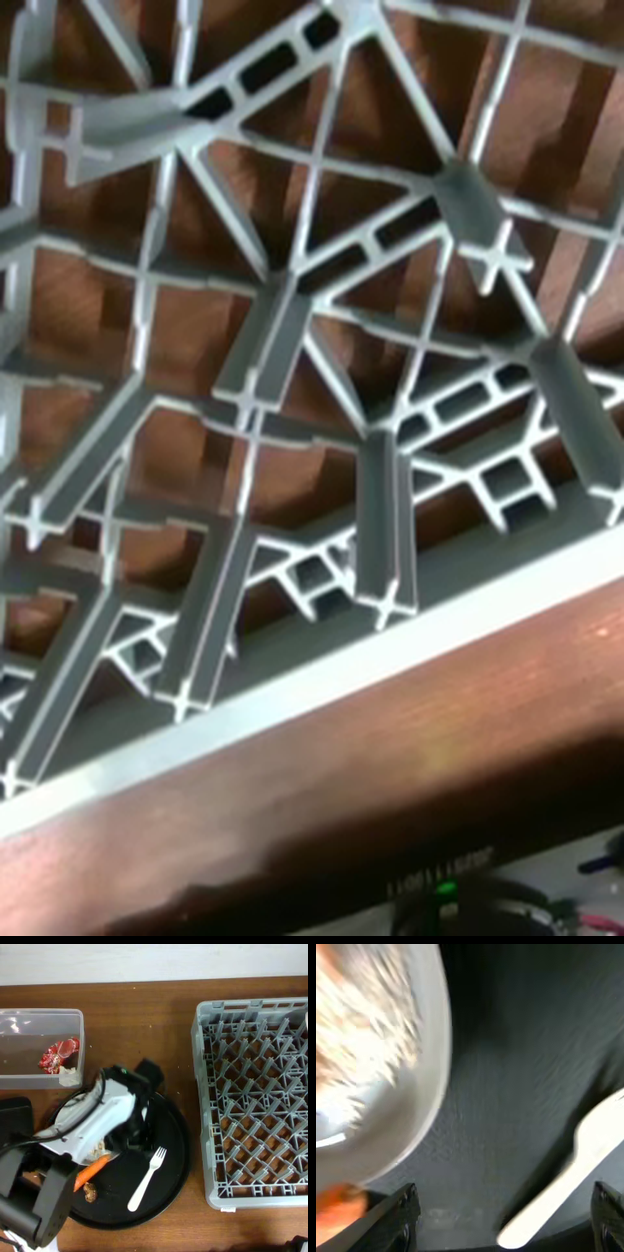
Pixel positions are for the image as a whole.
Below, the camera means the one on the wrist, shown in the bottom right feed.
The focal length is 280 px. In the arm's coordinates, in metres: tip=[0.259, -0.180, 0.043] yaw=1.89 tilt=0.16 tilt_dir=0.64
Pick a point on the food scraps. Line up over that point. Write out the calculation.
Food scraps: pixel (319, 1021)
Going straight down, the gripper lands at: (500, 1110)
Gap right in the picture ≈ -0.064 m
Gap up in the picture ≈ 0.049 m
Picture right, in the arm's axes = (cos(yaw), sin(yaw)) = (cos(1.89), sin(1.89)) = (-0.314, 0.949)
Picture up, in the arm's axes = (-sin(yaw), cos(yaw)) = (-0.949, -0.314)
Move = gap right · picture right + gap up · picture up = -0.064 · (-0.314, 0.949) + 0.049 · (-0.949, -0.314) = (-0.026, -0.076) m
Goal = tip + move = (0.259, -0.180) + (-0.026, -0.076) = (0.233, -0.256) m
Length of the move = √((-0.026)² + (-0.076)²) = 0.080 m
Lined up to begin with (within 0.02 m)? 0.080 ≥ 0.02, so no
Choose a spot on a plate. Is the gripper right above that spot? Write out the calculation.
Plate: pixel (418, 1098)
Going straight down, the gripper lands at: (500, 1110)
Gap right in the picture ≈ -0.035 m
Gap up in the picture ≈ 0.016 m
Picture right, in the arm's axes = (cos(yaw), sin(yaw)) = (cos(1.89), sin(1.89)) = (-0.314, 0.949)
Picture up, in the arm's axes = (-sin(yaw), cos(yaw)) = (-0.949, -0.314)
Move = gap right · picture right + gap up · picture up = -0.035 · (-0.314, 0.949) + 0.016 · (-0.949, -0.314) = (-0.004, -0.038) m
Goal = tip + move = (0.259, -0.180) + (-0.004, -0.038) = (0.255, -0.218) m
Length of the move = √((-0.004)² + (-0.038)²) = 0.038 m
Lined up (within 0.02 m)? 0.038 ≥ 0.02, so no
